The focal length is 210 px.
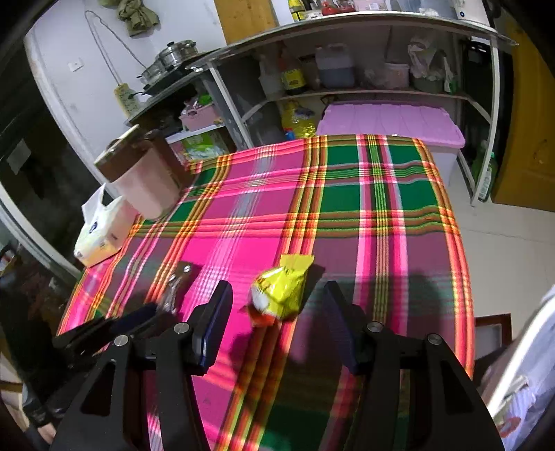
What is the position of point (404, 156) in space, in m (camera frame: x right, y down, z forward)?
(0.146, -0.088, 0.200)

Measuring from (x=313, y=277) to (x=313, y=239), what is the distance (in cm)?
3.5

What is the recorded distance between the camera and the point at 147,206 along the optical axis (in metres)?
0.271

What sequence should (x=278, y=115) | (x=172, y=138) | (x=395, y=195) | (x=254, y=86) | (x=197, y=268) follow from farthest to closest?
(x=278, y=115) → (x=172, y=138) → (x=254, y=86) → (x=197, y=268) → (x=395, y=195)

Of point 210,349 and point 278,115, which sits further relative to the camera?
point 278,115

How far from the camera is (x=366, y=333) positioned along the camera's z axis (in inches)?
2.85

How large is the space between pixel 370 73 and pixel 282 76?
411 millimetres

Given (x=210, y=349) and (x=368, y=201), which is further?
(x=368, y=201)

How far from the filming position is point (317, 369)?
0.371 ft

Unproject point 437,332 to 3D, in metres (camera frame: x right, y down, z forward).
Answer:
(0.103, 0.063, 0.096)

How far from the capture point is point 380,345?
64 millimetres

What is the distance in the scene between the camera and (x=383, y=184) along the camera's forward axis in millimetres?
186

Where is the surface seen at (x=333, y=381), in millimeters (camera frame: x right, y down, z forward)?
(35, 90, 104)

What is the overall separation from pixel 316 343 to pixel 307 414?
49mm

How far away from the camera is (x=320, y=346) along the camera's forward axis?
12.2 cm

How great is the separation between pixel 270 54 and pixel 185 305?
1.051m

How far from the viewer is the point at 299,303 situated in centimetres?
13.3

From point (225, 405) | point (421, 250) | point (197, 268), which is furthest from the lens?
point (197, 268)

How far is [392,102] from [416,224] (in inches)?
34.03

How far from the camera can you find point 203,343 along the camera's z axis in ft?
0.232

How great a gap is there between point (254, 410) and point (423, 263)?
0.510 feet

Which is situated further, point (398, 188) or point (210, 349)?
point (398, 188)

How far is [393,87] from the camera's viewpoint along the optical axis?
632mm
